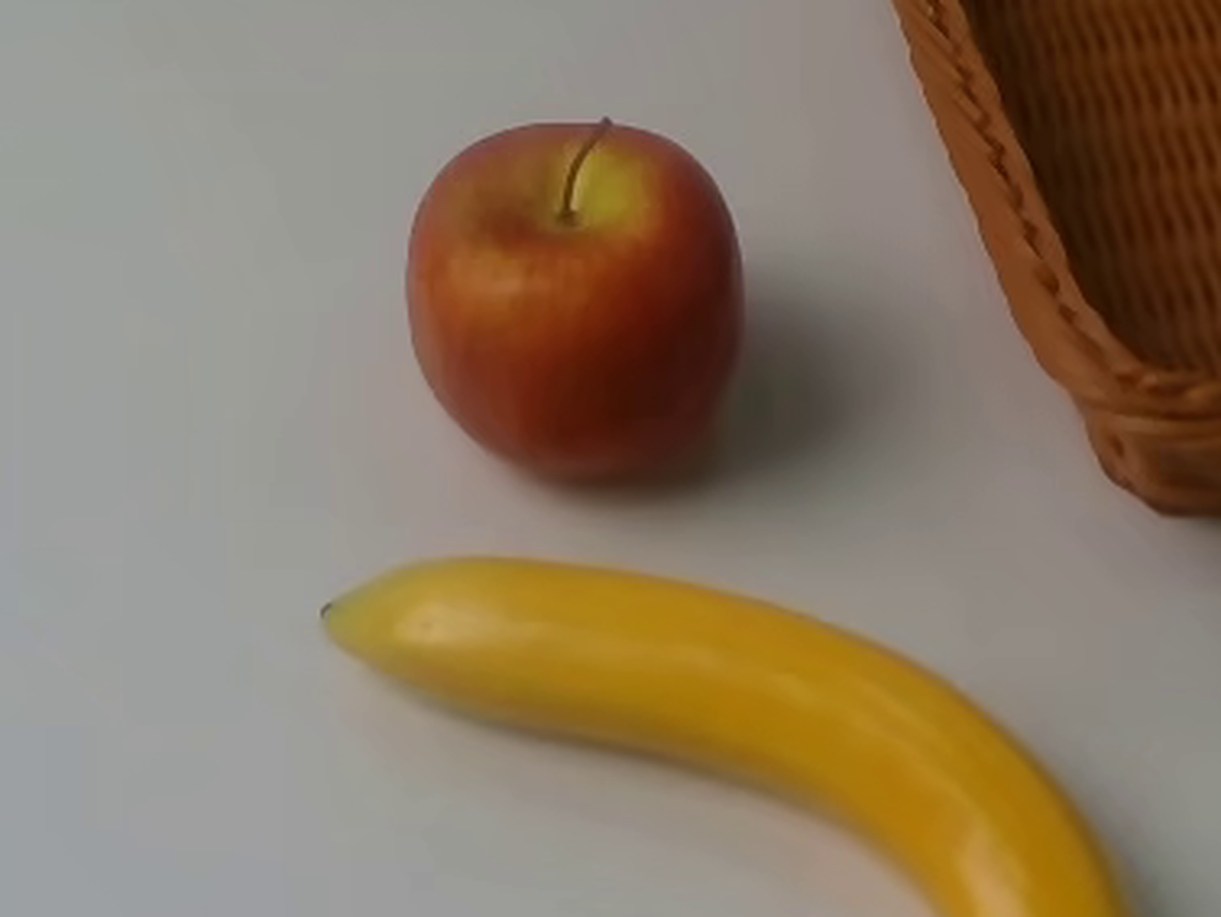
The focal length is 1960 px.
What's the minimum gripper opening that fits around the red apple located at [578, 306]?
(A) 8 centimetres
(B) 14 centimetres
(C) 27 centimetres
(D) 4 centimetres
A
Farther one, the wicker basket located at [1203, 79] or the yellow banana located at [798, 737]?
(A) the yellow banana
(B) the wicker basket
B
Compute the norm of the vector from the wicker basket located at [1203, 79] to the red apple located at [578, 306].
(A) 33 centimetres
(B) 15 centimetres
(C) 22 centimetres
C
